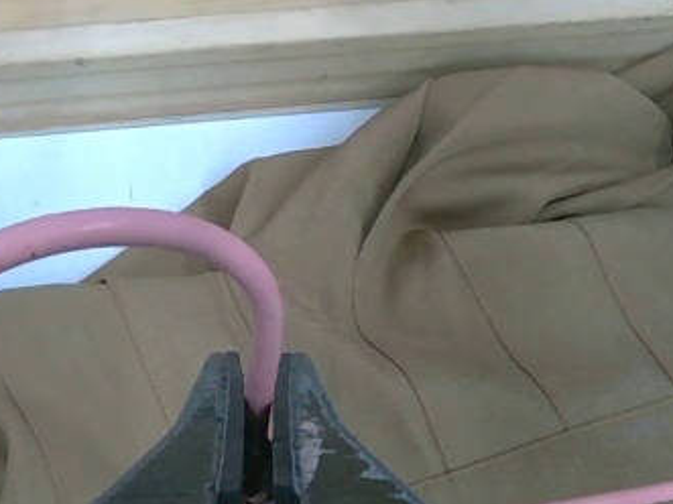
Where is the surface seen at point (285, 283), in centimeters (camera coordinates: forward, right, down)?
(32.3, -1.9, 1.2)

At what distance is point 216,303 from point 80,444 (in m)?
0.068

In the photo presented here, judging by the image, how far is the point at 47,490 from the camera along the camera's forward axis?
0.871 ft

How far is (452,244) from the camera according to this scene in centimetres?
33.0

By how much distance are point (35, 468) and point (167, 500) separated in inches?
8.05

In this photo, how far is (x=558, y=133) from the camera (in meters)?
0.356

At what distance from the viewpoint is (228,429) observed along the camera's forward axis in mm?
106

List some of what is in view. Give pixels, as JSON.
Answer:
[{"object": "pink hanger", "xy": [51, 228]}]

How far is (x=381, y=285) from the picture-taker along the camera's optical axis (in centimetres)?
32.6

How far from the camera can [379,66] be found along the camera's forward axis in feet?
1.190

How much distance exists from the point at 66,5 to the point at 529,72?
207mm

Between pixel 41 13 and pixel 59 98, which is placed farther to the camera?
pixel 41 13

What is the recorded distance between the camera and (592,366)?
0.295 metres

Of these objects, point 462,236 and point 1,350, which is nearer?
point 1,350

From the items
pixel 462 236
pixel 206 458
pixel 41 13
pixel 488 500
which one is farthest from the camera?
pixel 41 13

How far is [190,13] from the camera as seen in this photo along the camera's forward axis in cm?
39.7

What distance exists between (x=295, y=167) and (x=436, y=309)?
0.081 m

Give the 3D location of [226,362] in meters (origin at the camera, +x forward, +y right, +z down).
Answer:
(0.135, -0.017, 0.017)
